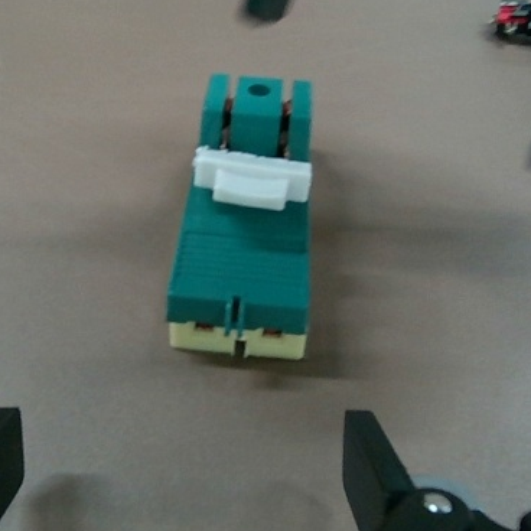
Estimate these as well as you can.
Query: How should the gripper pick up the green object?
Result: Grip it gently by its long sides.
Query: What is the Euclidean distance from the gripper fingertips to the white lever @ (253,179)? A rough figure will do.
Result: about 3 in
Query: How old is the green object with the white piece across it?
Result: The photo doesn't show how old it is, so I can't tell.
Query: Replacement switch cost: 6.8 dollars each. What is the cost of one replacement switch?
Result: One replacement switch costs 6.8 dollars.
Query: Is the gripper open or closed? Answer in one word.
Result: Open
